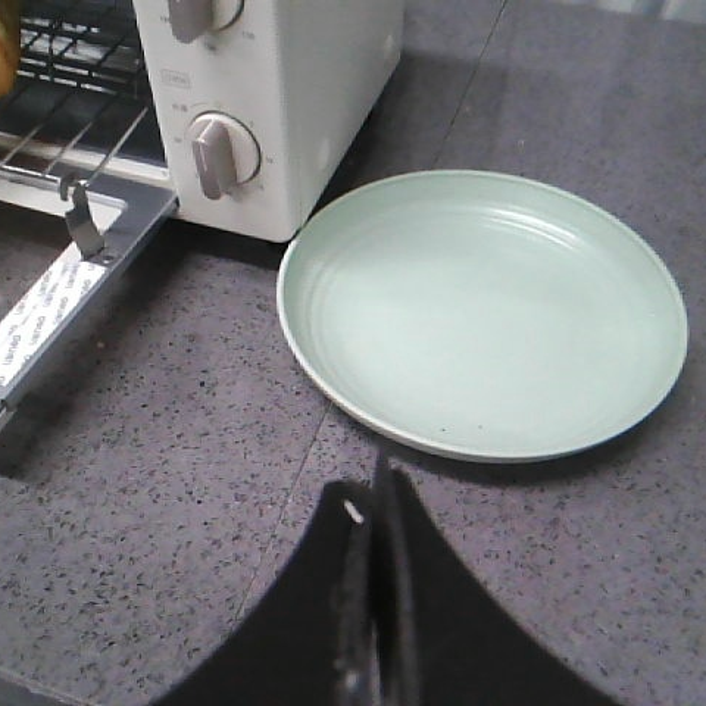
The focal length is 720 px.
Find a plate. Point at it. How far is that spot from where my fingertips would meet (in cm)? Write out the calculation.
Where the fingertips would meet: pixel (374, 534), depth ~ 11.7 cm
Plate: pixel (480, 315), depth ~ 37.5 cm
Ahead = object depth - fingertip depth = 37.5 - 11.7 = 25.8 cm
Right of the fingertips ~ 6.1 cm
Down from the fingertips ~ -4.3 cm
Total distance = sqrt(ahead**2 + right**2 + down**2) = sqrt(25.8**2 + 6.1**2 + (-4.3)**2) = 26.9 cm
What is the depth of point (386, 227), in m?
0.41
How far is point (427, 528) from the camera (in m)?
0.09
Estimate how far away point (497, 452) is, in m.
0.29
